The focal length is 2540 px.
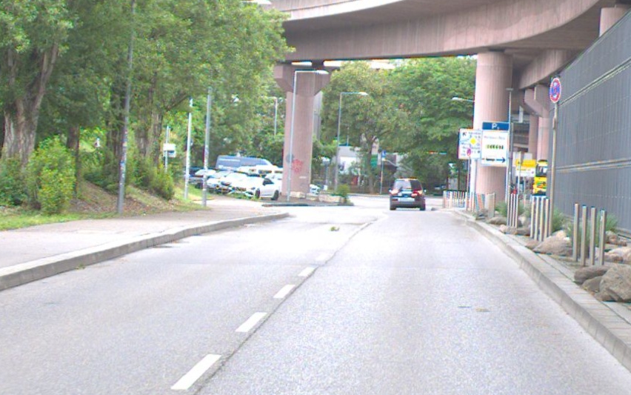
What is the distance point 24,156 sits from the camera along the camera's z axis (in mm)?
72938

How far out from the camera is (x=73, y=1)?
61.4 m

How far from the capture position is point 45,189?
64.6m

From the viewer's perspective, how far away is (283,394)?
17332 mm

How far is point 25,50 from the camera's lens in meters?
62.9

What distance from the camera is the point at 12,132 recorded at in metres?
67.9

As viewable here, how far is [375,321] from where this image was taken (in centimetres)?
2587

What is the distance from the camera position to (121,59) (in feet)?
226

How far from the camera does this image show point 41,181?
212 feet

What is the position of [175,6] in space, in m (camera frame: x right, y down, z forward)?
(-3.79, -5.13, 68.81)
